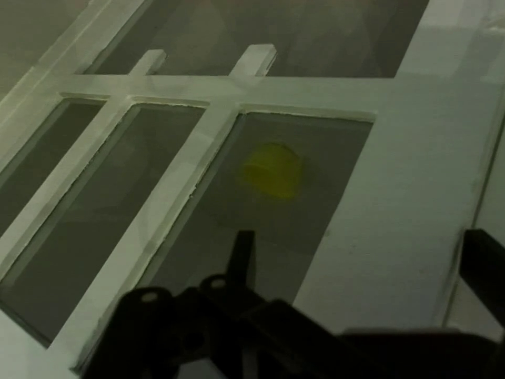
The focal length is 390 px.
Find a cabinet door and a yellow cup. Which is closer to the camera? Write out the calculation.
Cabinet door: at (191, 155), depth ≈ 26.1 cm
Yellow cup: at (274, 169), depth ≈ 23.7 cm
Compare the depths: 23.7 < 26.1
Closer: yellow cup
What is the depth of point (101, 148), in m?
0.327
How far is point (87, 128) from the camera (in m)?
0.342
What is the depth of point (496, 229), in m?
0.175
